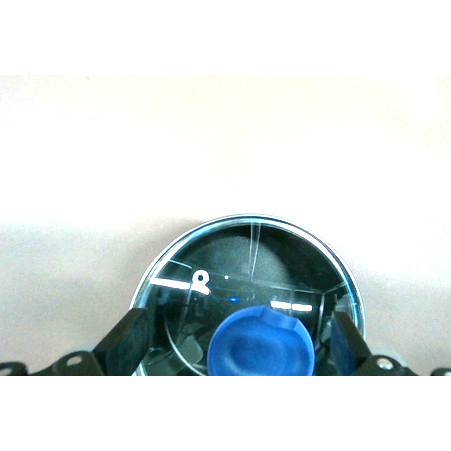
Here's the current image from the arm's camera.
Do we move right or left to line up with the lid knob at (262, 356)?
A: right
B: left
A
